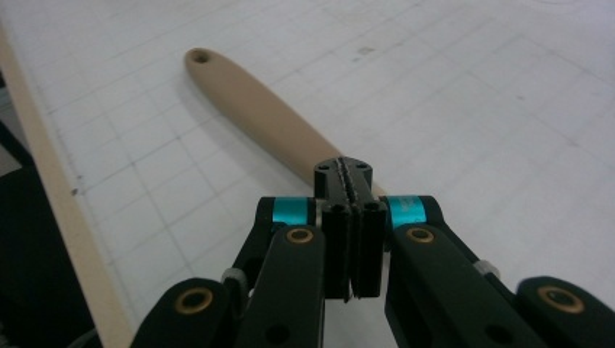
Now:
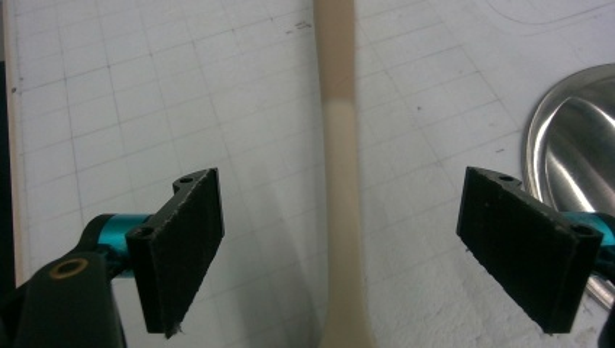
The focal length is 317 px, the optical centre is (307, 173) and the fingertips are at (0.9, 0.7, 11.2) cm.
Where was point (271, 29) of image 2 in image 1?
[337, 61]
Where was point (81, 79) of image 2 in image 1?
[153, 158]
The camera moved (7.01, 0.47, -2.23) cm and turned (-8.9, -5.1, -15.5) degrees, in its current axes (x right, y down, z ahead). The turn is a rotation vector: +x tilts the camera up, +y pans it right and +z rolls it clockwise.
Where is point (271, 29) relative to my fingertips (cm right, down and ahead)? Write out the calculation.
In image 1: (337, 61)
Lens distortion: small
With the camera's turn undone = (337, 61) rotated by (8.9, 5.1, 15.5) degrees = (407, 17)
Shift in x = 407 − 271 = 136 px
Pixels from centre = 407 − 307 = 100 px
Depth = (focal length × move right − pixels from centre × move ahead) / shift = (317 × 7.01 − 100 × (-2.23)) / 136 = (2222.17 − (-223)) / 136 = 2445.17 / 136 = 18.0 cm
Right of the camera = (x − centre x) × depth / focal length = (271 − 307) × 18.0 / 317 = -2.0 cm
Down from the camera = (y − centre y) × depth / focal length = (29 − 173) × 18.0 / 317 = -8.2 cm
From the fingertips = (right, down, depth) − fingertips = (-2.0, -8.2, 18.0) − (0.9, 0.7, 11.2) = (-2.9, -8.9, 6.8) cm
Would closing now pinch that exact spot? no
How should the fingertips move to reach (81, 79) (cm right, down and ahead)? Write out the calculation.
In image 1: (153, 158)
Lens distortion: small
With the camera's turn undone = (153, 158) rotated by (8.9, 5.1, 15.5) degrees = (198, 73)
Shift in x = 198 − 81 = 117 px
Pixels from centre = 198 − 307 = -109 px
Depth = (focal length × move right − pixels from centre × move ahead) / shift = (317 × 7.01 − (-109) × (-2.23)) / 117 = (2222.17 − 243.07) / 117 = 1979.1 / 117 = 16.9 cm
Right of the camera ≈ -12.2 cm
Down from the camera ≈ -5.1 cm
From the fingertips = (right, down, depth) − fingertips = (-12.2, -5.1, 16.9) − (0.9, 0.7, 11.2) = (-13.1, -5.8, 5.7) cm
Would closing now pinch that exact spot? no
